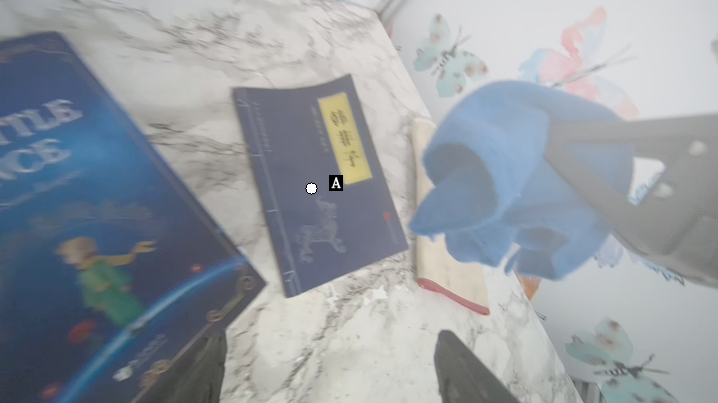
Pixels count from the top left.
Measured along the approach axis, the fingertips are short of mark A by 16.7 cm.
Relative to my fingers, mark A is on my left.
